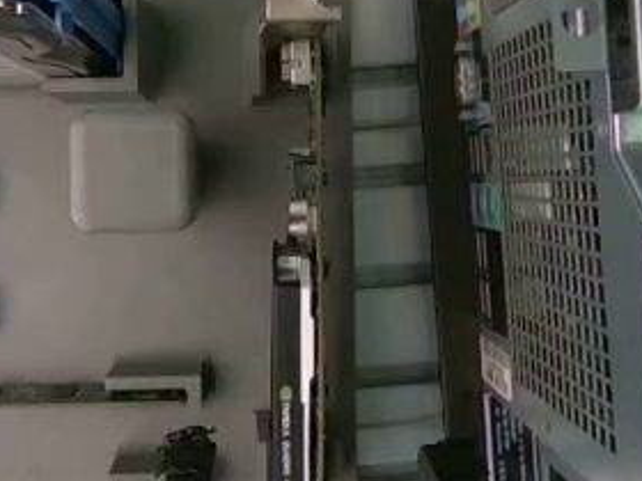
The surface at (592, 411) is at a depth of 24.1 cm.
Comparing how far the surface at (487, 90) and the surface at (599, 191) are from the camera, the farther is the surface at (487, 90).
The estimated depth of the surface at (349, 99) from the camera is 35.4 cm.
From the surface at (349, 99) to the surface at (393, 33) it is 3.2 cm.
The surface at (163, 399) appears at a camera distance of 33.3 cm.
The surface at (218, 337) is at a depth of 35.5 cm.
